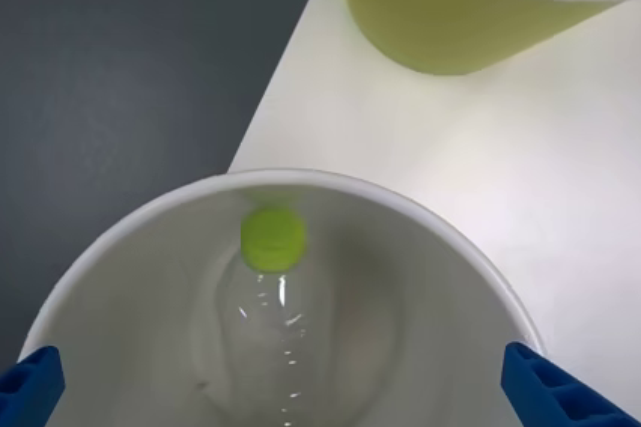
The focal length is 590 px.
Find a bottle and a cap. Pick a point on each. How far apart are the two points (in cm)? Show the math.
Bottle: at (279, 342), depth ≈ 38.9 cm
Cap: at (274, 236), depth ≈ 28.1 cm
Difference across the image ≈ 7.7 cm
Depth difference = 38.9 − 28.1 = 10.8 cm
Total distance = √(difference across the image² + depth difference²) = √(7.7² + 10.8²) = 13.3 cm
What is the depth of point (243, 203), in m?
0.254
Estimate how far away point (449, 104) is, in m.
0.449
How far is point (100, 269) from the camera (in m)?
0.228
